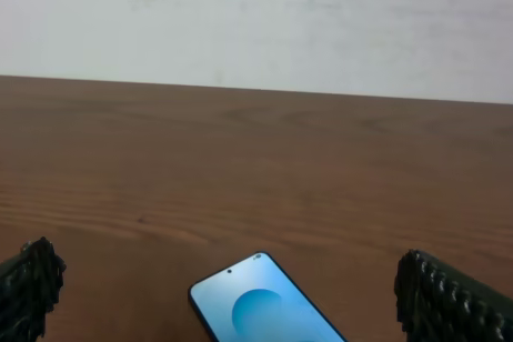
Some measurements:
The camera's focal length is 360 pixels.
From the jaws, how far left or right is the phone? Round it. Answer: Right: 2 cm
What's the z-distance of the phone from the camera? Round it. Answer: 26 cm
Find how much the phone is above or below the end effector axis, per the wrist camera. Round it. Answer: Down: 15 cm
